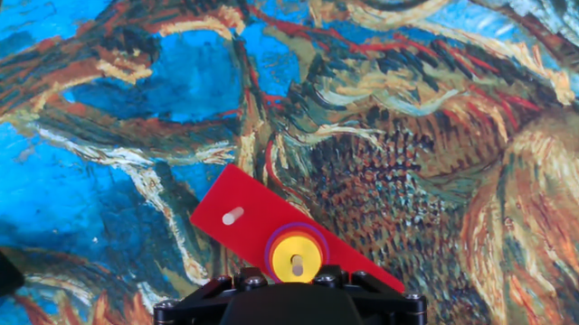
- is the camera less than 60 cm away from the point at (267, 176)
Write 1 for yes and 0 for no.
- 1
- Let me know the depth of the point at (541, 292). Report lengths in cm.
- It's about 35.5 cm away.
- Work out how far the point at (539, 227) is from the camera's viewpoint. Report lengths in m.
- 0.355 m from the camera.
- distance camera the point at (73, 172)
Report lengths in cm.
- About 35.2 cm.
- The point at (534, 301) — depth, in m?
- It's roughly 0.355 m from the lens.
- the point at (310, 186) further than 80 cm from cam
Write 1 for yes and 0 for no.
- 0
